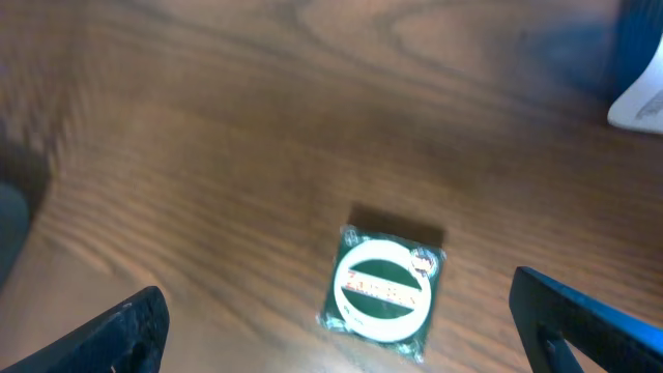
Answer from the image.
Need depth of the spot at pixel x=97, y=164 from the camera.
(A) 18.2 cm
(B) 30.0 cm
(B) 30.0 cm

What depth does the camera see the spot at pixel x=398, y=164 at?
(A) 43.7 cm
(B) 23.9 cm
(B) 23.9 cm

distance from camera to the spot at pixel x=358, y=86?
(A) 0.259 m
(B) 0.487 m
(A) 0.259 m

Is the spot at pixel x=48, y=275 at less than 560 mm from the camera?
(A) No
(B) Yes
(B) Yes

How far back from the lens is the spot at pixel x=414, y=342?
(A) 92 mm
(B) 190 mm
(B) 190 mm

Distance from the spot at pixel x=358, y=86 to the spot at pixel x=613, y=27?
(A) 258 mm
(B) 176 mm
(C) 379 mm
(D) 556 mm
(B) 176 mm

